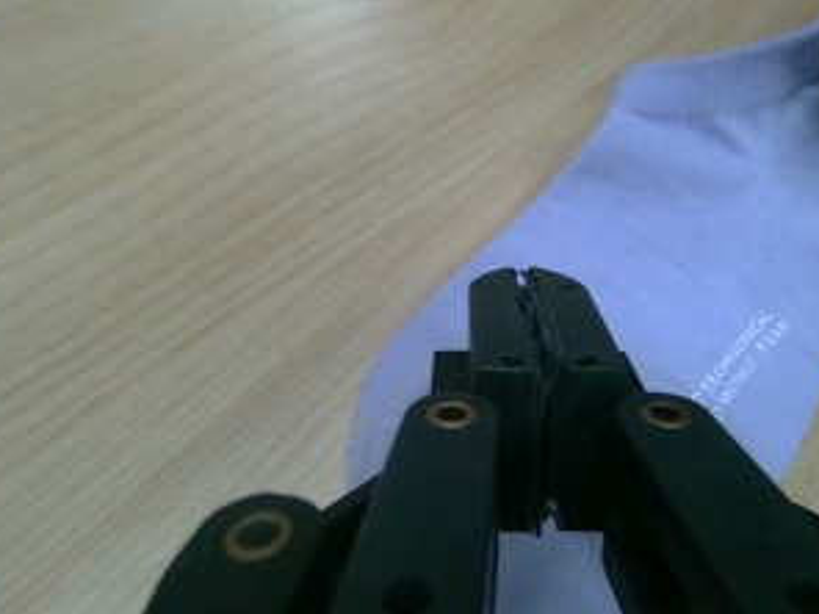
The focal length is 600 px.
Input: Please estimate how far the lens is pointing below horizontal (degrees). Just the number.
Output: 63
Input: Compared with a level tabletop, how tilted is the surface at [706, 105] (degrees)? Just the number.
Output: 12
